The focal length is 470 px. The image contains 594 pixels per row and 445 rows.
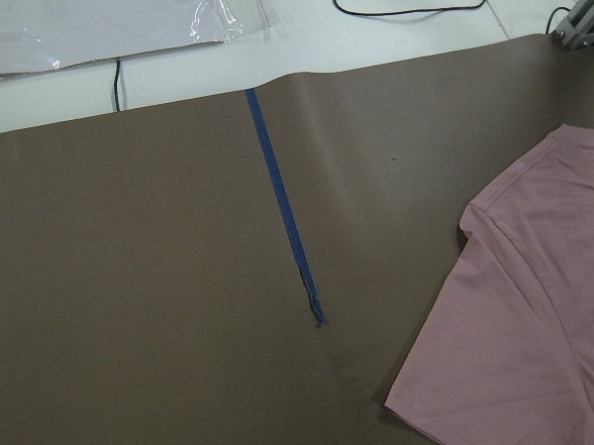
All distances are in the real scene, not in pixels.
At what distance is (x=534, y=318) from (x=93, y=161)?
43.1 cm

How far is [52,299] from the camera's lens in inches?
15.46

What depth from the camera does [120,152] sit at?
1.479 ft

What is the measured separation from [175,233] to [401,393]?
0.238 metres

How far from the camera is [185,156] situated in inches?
17.91

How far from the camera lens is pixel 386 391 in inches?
15.29

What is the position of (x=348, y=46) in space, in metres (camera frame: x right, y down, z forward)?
(0.071, -0.246, 0.660)

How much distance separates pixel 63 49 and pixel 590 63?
0.647 metres

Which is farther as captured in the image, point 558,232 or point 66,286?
point 558,232

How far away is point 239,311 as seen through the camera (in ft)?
1.320

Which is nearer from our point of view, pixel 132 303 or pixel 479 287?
pixel 132 303

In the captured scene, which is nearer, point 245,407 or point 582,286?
point 245,407

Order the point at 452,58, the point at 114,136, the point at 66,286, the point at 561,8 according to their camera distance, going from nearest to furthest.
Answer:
the point at 66,286, the point at 114,136, the point at 452,58, the point at 561,8

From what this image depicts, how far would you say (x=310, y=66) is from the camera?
0.642 m

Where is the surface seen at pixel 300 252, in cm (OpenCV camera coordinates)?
(0.3, 2.8, 42.7)

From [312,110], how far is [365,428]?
0.305 meters

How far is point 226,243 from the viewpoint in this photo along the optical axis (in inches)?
16.72

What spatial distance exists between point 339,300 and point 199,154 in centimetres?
19.4

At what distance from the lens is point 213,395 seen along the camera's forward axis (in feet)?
1.231

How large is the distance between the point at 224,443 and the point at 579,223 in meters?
0.386

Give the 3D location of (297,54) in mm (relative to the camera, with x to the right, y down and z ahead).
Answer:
(1, -231, 647)

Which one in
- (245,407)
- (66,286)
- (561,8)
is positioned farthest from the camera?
(561,8)

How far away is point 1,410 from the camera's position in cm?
35.7
